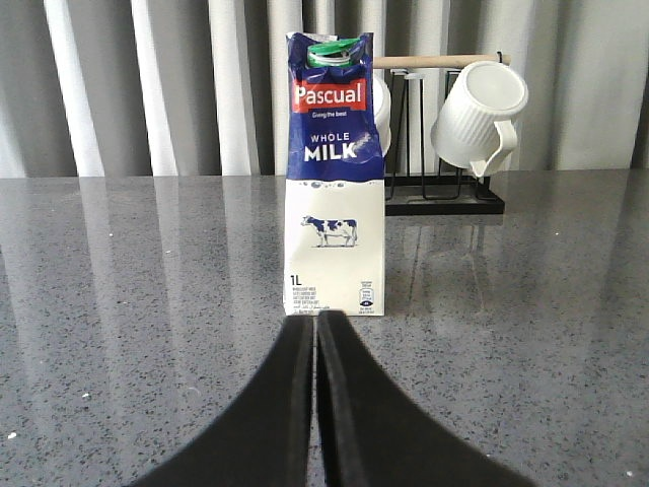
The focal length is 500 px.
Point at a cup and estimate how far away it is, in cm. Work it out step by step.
Pixel: (474, 137)
Opposite edges: (459, 166), (508, 67)
Apparent size = √((508 − 459)² + (166 − 67)²) = 110 px
True size ≈ 11.6 cm
Distance = focal length × true size ÷ apparent size = 500 × 11.6 ÷ 110 = 52.7 cm
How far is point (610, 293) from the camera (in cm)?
39.8
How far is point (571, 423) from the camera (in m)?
0.267
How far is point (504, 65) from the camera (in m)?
0.534
